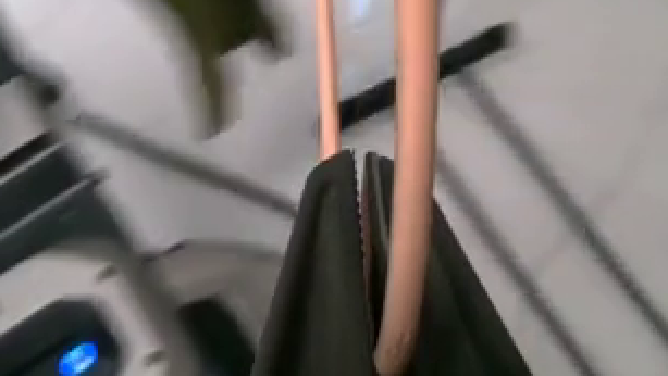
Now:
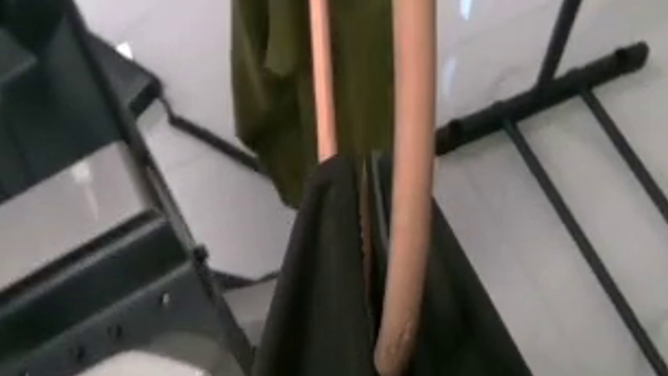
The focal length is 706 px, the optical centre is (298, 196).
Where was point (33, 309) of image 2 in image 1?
out of view
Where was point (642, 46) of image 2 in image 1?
[511, 26]
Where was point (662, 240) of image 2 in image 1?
[537, 197]
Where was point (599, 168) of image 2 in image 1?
[477, 137]
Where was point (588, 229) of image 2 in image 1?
[471, 192]
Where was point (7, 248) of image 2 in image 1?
out of view
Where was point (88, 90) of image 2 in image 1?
out of view
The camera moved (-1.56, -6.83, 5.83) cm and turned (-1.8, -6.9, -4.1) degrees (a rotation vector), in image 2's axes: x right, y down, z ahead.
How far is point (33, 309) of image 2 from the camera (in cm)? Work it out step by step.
Same point in image 1: out of view, so can't triangulate
Depth ≈ 40.6 cm
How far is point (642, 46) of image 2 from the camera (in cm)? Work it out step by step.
Same point in image 1: (511, 26)
Lens distortion: small
Without the rotation = (511, 26) rotated by (1.8, 6.9, 4.1) degrees = (623, 14)
Parallax in y = 14 − 46 = -32 px
Pixels from centre = 14 − 196 = -182 px
Depth = (focal length × move down − pixels from centre × move ahead) / parallax = (706 × (-6.83) − (-182) × 5.83) / (-32) = (-4821.98 − (-1061.06)) / (-32) = -3760.92 / (-32) = 117.5 cm
